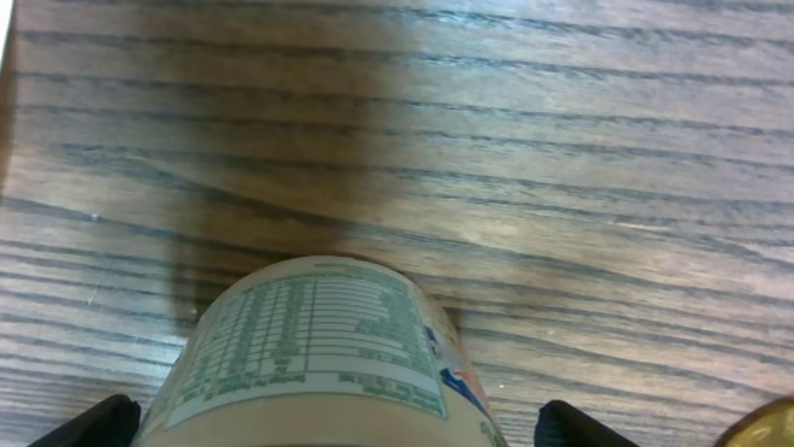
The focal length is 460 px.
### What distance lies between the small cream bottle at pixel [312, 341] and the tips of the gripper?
3.0 centimetres

